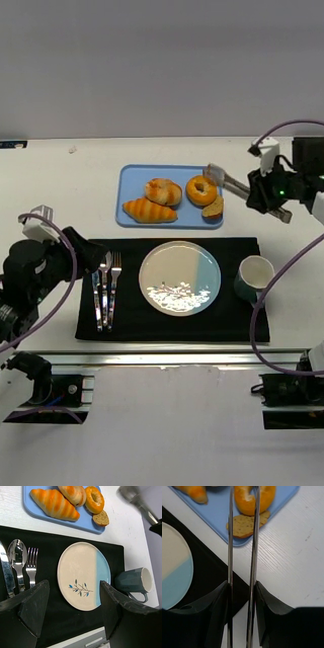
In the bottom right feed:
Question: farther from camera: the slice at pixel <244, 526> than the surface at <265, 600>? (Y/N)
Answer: Y

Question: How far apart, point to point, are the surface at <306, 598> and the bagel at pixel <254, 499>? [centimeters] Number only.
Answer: 24.3

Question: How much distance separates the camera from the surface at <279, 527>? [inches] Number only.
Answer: 11.7

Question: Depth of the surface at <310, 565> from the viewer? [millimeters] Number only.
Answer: 295

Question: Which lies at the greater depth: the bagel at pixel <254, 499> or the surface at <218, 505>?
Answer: surface at <218, 505>

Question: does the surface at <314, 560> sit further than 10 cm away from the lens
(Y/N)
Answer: Y

